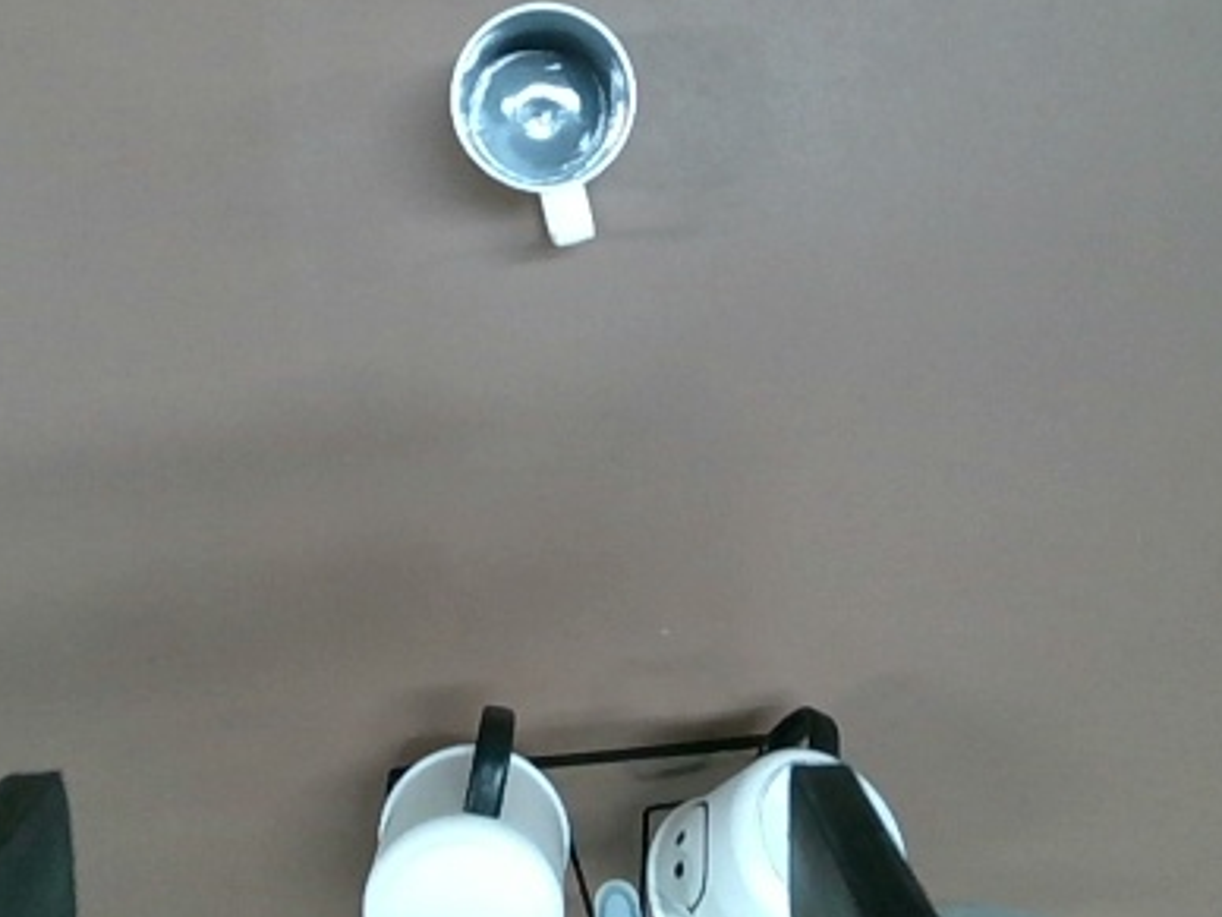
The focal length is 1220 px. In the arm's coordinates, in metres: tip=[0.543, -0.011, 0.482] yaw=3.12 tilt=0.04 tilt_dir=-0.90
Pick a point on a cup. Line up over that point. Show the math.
Cup: pixel (464, 909)
Spot straight below the gripper: (508, 384)
Gap right in the picture ≈ -0.020 m
Gap up in the picture ≈ -0.208 m
Picture right, in the arm's axes = (cos(yaw), sin(yaw)) = (cos(3.12), sin(3.12)) = (-1.000, 0.022)
Picture up, in the arm's axes = (-sin(yaw), cos(yaw)) = (-0.022, -1.000)
Move = gap right × picture right + gap up × picture up = -0.020 × (-1.000, 0.022) + (-0.208) × (-0.022, -1.000) = (0.025, 0.208) m
Target = tip + move = (0.543, -0.011) + (0.025, 0.208) = (0.568, 0.197) m
Distance to move = √(0.025² + 0.208²) = 0.209 m
Lined up before the move (within 0.02 m)? 0.209 ≥ 0.02, so no
